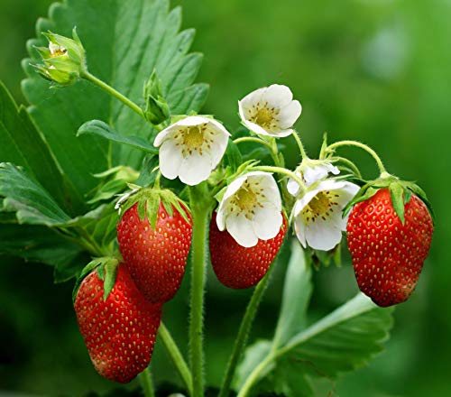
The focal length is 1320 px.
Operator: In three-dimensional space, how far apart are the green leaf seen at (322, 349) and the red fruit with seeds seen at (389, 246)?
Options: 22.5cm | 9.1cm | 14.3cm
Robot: 14.3cm
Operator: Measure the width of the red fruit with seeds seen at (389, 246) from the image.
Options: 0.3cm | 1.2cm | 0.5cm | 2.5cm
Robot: 2.5cm
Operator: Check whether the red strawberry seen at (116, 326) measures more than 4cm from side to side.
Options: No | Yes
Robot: No
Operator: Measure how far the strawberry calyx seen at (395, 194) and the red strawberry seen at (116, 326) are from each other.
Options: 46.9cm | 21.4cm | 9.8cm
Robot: 9.8cm
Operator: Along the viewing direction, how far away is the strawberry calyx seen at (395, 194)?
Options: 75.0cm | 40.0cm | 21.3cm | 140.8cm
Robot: 40.0cm
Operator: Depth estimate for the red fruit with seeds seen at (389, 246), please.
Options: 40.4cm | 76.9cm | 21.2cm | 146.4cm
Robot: 40.4cm
